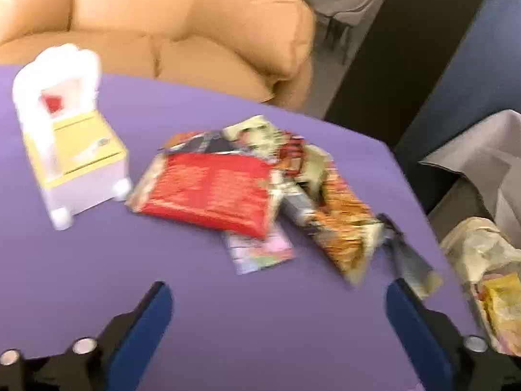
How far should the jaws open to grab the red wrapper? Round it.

4 cm

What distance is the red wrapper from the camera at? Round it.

17 cm

